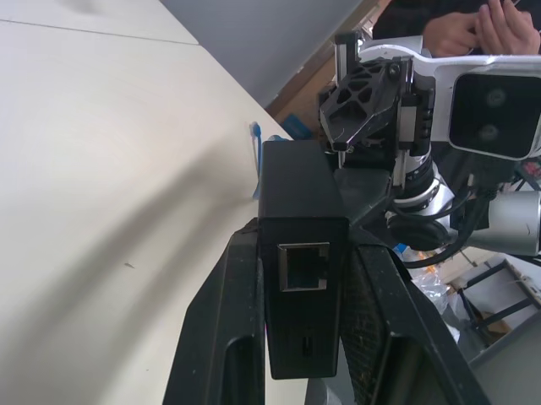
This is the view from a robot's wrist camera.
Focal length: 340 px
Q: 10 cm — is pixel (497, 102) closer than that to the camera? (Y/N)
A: N
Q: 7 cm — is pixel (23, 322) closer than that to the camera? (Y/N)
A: N
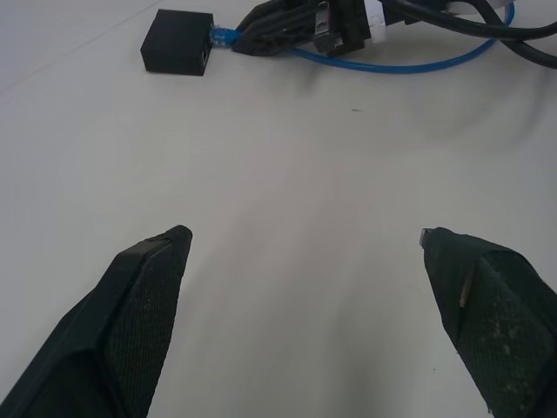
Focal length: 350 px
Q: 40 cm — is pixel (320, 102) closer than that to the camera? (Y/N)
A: Y
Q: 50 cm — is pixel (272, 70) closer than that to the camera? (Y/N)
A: Y
